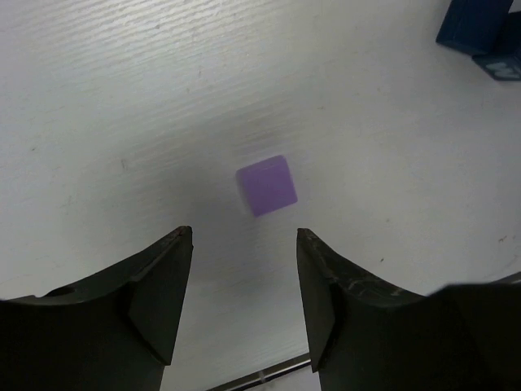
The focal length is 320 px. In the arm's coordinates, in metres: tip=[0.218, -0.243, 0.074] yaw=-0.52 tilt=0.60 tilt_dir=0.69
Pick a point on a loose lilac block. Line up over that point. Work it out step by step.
Loose lilac block: pixel (266, 186)
Spot straight below the gripper: (224, 193)
Offset right in the picture ≈ 0.025 m
Offset up in the picture ≈ 0.006 m
Picture right, in the arm's axes = (cos(yaw), sin(yaw)) = (cos(-0.52), sin(-0.52)) = (0.868, -0.497)
Picture up, in the arm's axes = (-sin(yaw), cos(yaw)) = (0.497, 0.868)
Move = offset right × picture right + offset up × picture up = 0.025 × (0.868, -0.497) + 0.006 × (0.497, 0.868) = (0.025, -0.007) m
Goal = tip + move = (0.218, -0.243) + (0.025, -0.007) = (0.243, -0.250) m
Length of the move = √(0.025² + (-0.007)²) = 0.026 m
Lined up before the move (within 0.02 m)? 0.026 ≥ 0.02, so no
